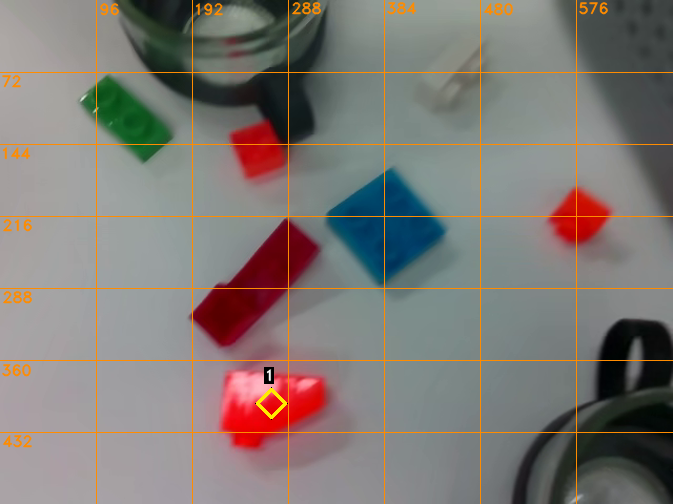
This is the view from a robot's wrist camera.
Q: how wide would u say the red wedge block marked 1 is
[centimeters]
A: 1.9
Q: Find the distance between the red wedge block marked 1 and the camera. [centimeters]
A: 20.5
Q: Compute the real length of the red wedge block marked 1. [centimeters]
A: 2.9
